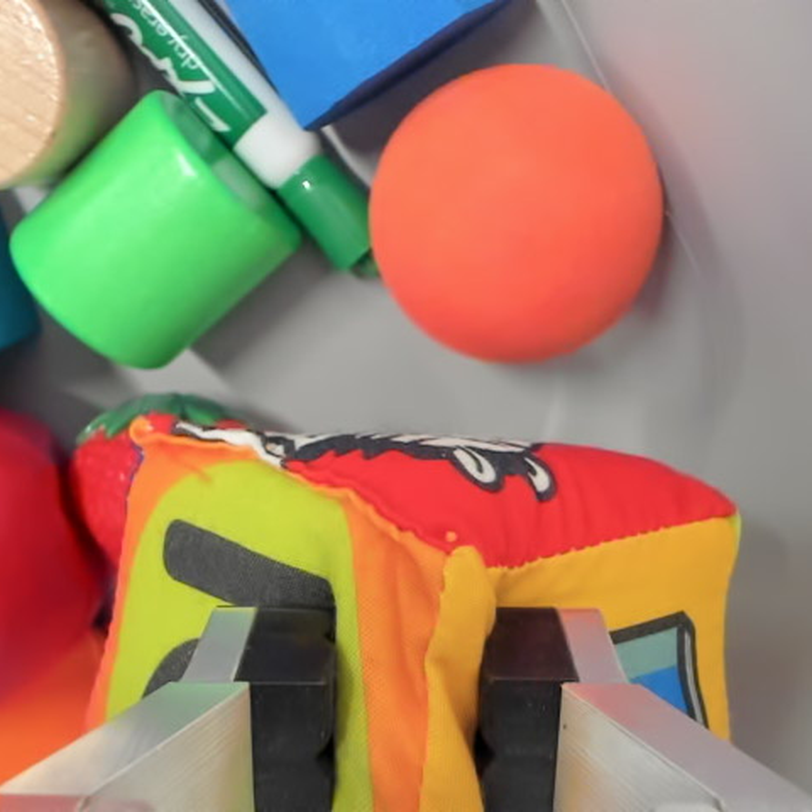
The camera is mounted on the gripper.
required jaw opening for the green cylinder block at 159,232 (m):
0.050
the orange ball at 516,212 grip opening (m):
0.057
